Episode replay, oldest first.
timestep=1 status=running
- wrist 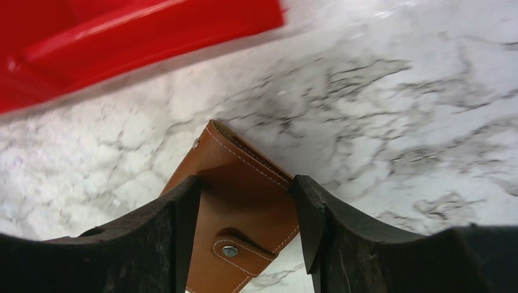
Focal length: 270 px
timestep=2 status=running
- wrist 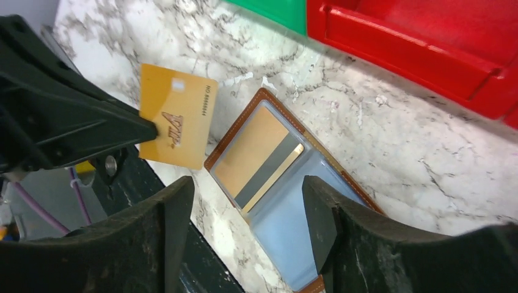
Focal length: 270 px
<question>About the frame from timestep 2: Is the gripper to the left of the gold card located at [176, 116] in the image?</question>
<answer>no</answer>
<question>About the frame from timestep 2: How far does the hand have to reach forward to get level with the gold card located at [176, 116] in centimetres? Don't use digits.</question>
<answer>seven centimetres</answer>
